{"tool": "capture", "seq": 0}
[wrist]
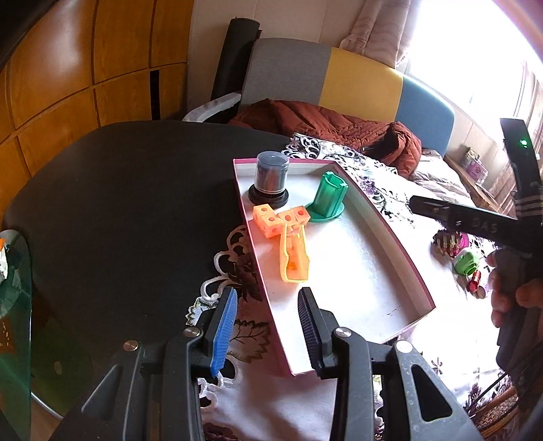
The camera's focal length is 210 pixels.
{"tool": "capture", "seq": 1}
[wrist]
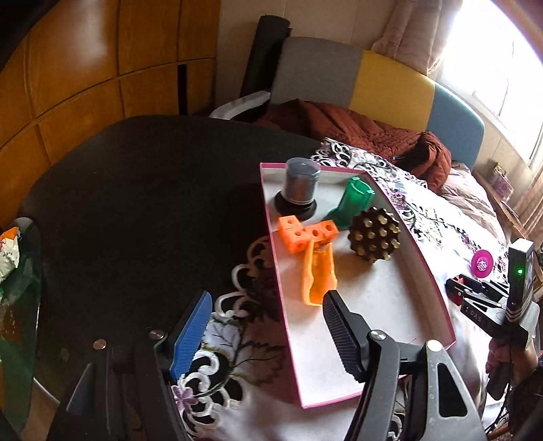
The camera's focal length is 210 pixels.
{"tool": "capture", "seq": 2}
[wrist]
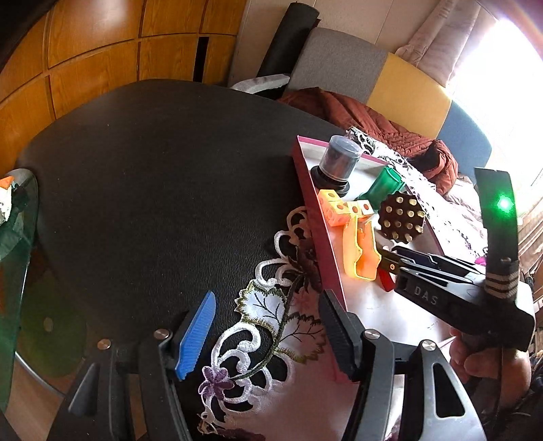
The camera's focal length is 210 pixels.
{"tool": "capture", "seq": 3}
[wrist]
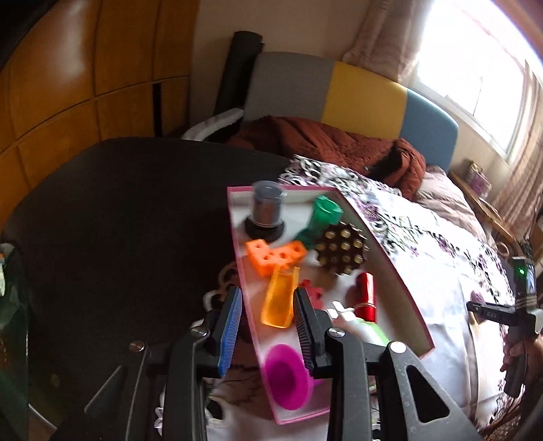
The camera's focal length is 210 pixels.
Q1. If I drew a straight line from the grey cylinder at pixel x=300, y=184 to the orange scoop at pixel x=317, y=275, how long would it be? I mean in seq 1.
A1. Approx. 10.5cm

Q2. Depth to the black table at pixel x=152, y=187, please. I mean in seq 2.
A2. Approx. 20.0cm

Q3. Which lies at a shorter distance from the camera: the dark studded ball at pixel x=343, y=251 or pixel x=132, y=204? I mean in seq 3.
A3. The dark studded ball at pixel x=343, y=251

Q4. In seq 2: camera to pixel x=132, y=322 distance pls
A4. Approx. 12.2cm

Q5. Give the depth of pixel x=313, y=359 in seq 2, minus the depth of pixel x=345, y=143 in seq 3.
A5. -56.8cm

